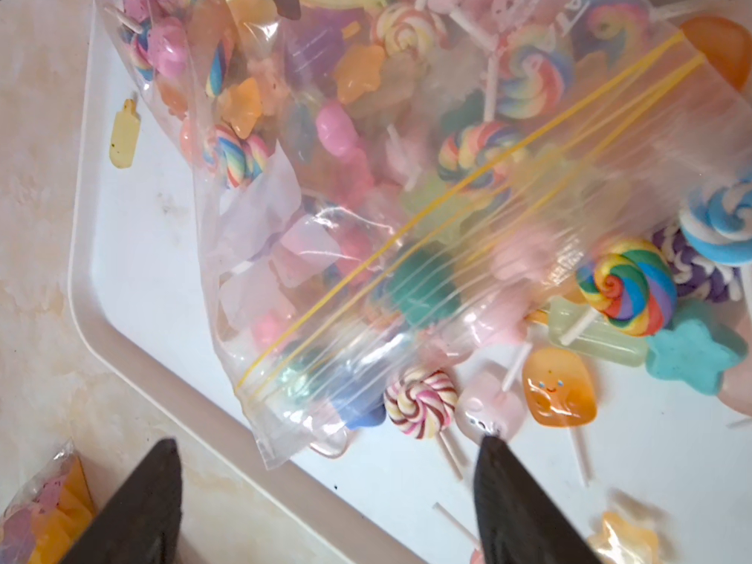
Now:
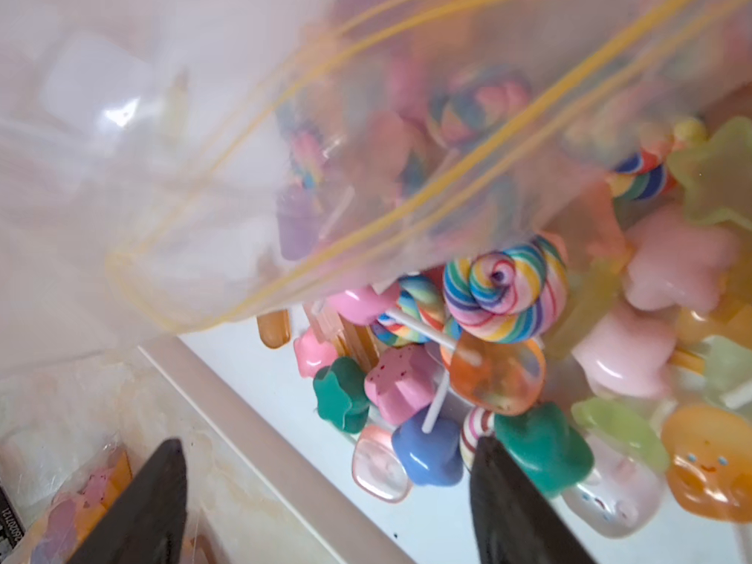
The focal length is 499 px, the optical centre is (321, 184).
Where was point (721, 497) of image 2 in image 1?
[561, 410]
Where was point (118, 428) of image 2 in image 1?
[70, 436]
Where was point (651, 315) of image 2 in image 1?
[511, 286]
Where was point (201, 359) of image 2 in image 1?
[153, 357]
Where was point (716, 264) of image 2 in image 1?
[547, 247]
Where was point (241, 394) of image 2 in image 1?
[195, 386]
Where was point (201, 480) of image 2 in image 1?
hidden
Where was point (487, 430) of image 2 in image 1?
[403, 385]
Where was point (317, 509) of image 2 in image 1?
[268, 477]
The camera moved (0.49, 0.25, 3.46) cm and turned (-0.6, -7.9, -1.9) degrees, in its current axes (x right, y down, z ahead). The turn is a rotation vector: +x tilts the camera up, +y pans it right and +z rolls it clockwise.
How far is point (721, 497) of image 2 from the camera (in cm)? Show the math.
In image 1: (561, 410)
Lens distortion: small, but non-square pixels can throw off triangulation
Depth ≈ 11.2 cm
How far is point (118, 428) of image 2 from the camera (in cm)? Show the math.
In image 1: (70, 436)
Lens distortion: small, but non-square pixels can throw off triangulation
Depth ≈ 31.2 cm
